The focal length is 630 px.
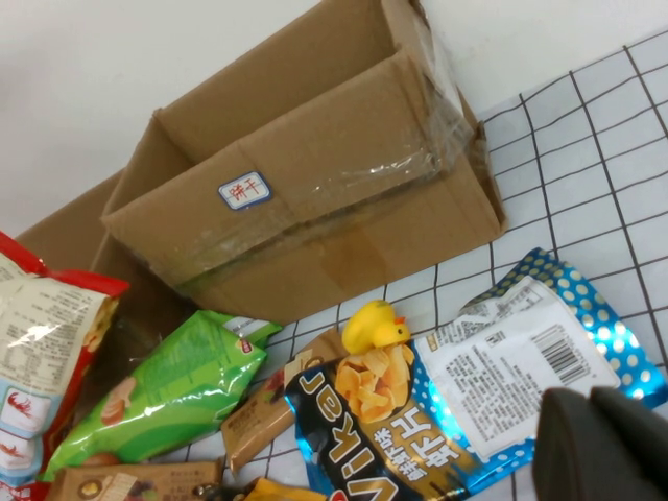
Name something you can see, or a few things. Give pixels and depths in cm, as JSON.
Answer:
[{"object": "taller box", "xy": [314, 209], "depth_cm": 48.7}]

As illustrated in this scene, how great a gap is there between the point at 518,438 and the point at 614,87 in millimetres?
351

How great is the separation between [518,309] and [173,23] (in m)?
0.419

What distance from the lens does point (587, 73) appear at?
0.598 meters

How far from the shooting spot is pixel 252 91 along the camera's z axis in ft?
1.996

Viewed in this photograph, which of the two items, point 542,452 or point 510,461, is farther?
point 510,461

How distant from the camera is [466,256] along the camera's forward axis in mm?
528

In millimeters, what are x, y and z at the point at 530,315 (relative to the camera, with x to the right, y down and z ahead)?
(119, 31, 384)

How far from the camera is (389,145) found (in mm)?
442

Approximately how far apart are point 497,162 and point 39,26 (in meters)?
0.450

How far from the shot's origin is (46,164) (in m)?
0.717

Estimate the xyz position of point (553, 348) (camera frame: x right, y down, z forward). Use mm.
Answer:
(129, 49, 372)

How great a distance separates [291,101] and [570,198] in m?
0.274

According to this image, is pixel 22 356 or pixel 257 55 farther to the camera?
pixel 257 55

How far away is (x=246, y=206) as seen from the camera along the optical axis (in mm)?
489

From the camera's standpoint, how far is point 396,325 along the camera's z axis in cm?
48.8

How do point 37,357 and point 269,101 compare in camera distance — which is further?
point 269,101

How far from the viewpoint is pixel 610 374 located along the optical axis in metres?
0.360
